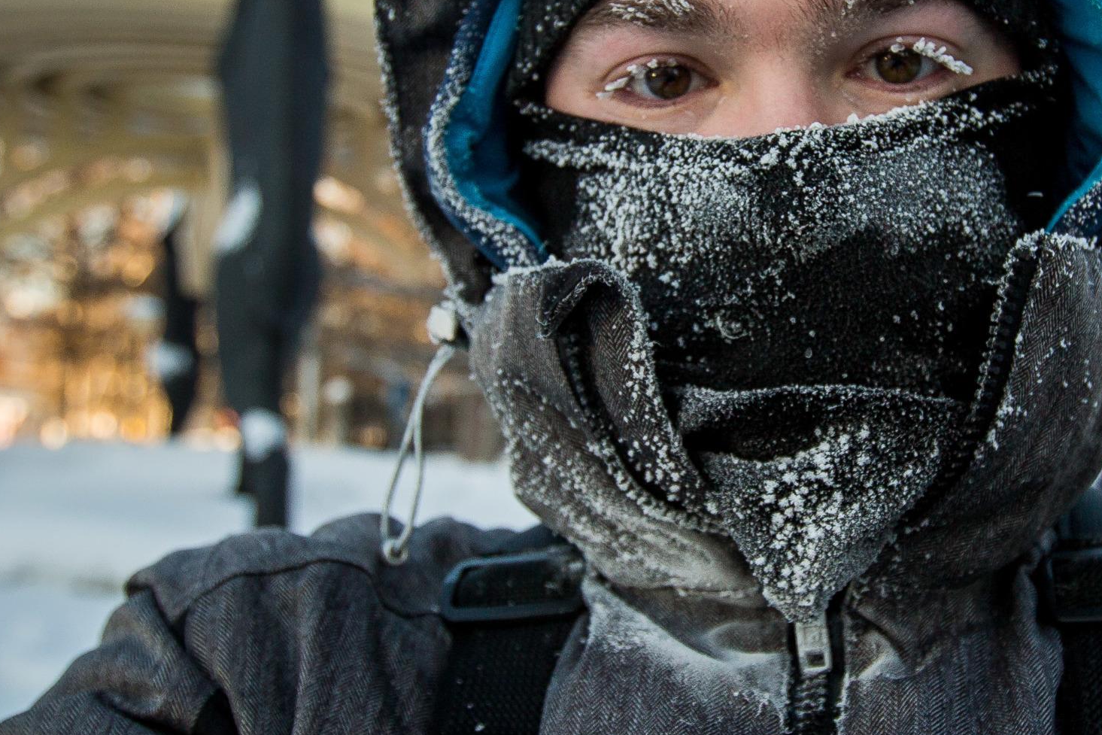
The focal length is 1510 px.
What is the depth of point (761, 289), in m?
0.446
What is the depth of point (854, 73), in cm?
49.0
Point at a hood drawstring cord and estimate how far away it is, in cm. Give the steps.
Pixel: (414, 434)
Edges: (390, 563), (448, 301)
Apparent size = sqrt((448 - 390)^2 + (563 - 301)^2) = 268 px
Real size ≈ 9.1 cm
Distance = focal length * real size / apparent size = 1510 * 9.1 / 268 = 51.3 cm
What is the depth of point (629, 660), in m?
0.436
